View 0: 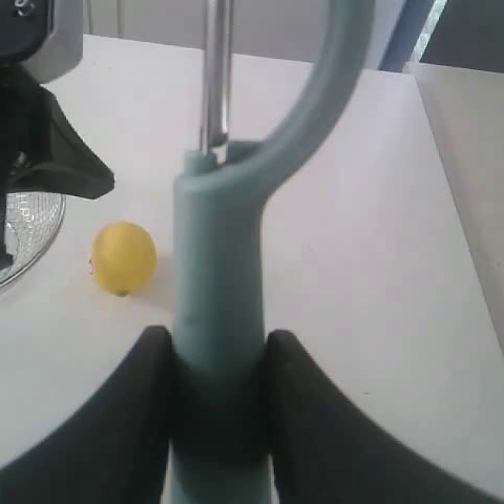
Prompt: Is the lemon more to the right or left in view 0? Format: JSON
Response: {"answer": "left"}

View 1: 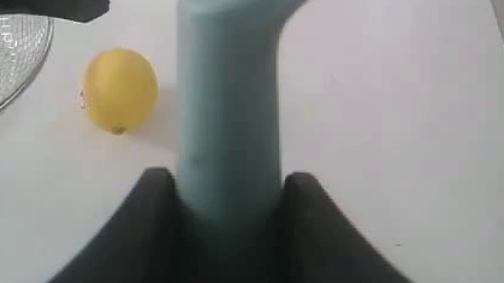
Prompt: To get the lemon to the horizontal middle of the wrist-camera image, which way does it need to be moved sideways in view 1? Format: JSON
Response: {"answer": "right"}

